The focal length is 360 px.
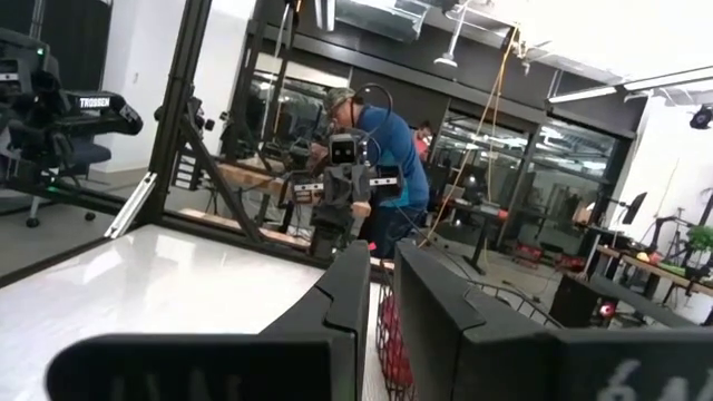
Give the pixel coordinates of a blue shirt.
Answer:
[383, 156]

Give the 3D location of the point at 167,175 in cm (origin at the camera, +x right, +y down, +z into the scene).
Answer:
(-36.7, -5.0, 70.7)

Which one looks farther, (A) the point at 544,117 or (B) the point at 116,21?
(A) the point at 544,117

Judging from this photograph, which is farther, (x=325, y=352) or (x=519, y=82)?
(x=519, y=82)

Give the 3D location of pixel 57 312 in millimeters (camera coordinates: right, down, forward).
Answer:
(-313, 118, 376)

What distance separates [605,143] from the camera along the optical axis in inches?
168.93

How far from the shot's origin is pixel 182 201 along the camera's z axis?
0.823 metres

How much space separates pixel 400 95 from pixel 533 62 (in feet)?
5.291

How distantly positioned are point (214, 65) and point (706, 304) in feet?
15.318

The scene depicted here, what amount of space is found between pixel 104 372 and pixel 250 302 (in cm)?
50.6

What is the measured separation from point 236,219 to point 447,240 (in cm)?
370.0

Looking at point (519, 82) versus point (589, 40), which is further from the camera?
point (519, 82)

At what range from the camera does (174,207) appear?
0.801 metres

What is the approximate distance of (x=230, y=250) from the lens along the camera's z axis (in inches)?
26.84

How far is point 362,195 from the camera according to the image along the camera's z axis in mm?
565

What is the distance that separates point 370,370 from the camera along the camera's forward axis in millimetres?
441

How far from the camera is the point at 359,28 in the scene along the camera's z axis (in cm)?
414.2

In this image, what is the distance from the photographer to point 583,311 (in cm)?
322.1
